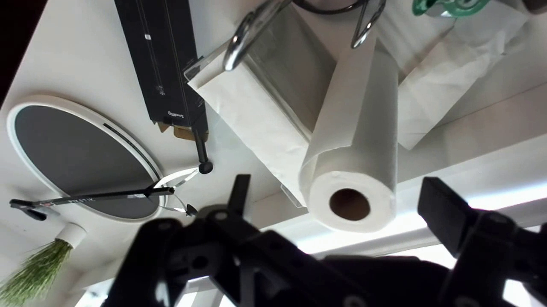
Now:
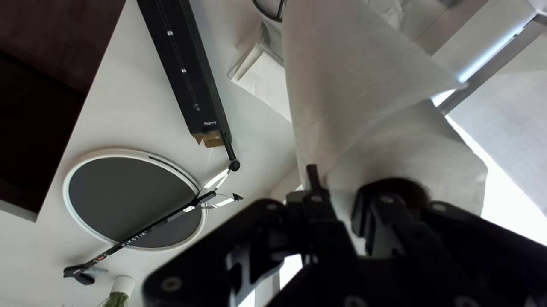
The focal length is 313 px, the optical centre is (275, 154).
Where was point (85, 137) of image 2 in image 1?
[36, 75]
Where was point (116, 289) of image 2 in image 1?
[63, 236]
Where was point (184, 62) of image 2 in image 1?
[149, 27]
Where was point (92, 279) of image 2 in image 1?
[43, 216]
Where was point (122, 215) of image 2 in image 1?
[72, 173]
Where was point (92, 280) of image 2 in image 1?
[43, 217]
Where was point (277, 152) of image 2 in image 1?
[261, 169]
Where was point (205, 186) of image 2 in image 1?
[166, 176]
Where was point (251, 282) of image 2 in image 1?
on the gripper
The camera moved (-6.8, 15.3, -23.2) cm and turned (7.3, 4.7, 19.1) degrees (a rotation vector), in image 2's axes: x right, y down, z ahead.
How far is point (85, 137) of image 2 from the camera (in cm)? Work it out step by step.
In image 1: (36, 75)
Lens distortion: small
Corrected for the turn = (36, 75) rotated by (-7.3, -4.7, -19.1) degrees = (-12, 203)
Disparity in x = -12 - 85 = -97 px
Pixels from centre = -12 - 275 = -287 px
Depth = (focal length * move right - pixels from centre * move ahead) / disparity = (313 * (-6.8) - (-287) * (-23.2)) / (-97) = (-2128.4 - 6658.4) / (-97) = -8786.8 / (-97) = 90.6 cm
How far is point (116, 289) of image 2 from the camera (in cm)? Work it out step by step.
In image 1: (63, 236)
Lens distortion: small
Corrected for the turn = (63, 236) rotated by (-7.3, -4.7, -19.1) degrees = (61, 365)
Disparity in y = 365 - 289 = 76 px
Pixels from centre = 365 - 154 = 211 px
Depth = (focal length * move down - pixels from centre * move ahead) / disparity = (313 * 15.3 - 211 * (-23.2)) / 76 = (4788.9 - (-4895.2)) / 76 = 9684.1 / 76 = 127.4 cm
